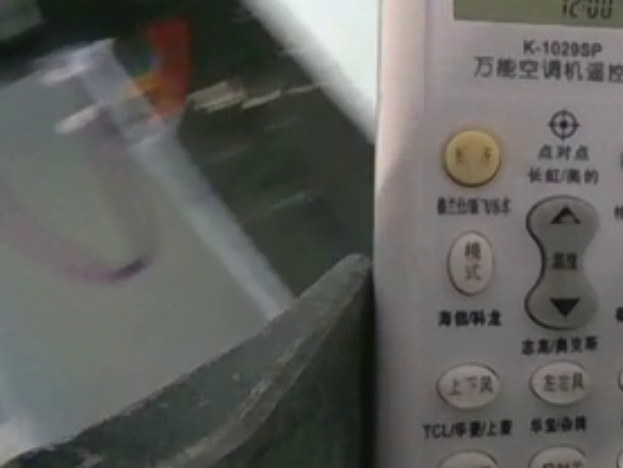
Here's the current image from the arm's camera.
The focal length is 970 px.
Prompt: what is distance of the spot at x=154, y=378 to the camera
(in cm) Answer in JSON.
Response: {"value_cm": 63.6}

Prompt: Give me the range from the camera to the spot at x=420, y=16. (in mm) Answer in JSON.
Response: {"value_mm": 123}

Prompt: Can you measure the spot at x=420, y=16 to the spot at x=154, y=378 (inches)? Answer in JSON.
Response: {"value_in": 21.1}

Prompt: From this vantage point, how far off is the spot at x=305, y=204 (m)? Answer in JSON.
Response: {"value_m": 0.470}

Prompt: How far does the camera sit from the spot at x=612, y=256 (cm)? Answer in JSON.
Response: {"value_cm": 12.3}

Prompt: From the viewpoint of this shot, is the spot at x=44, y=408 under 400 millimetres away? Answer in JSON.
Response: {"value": false}

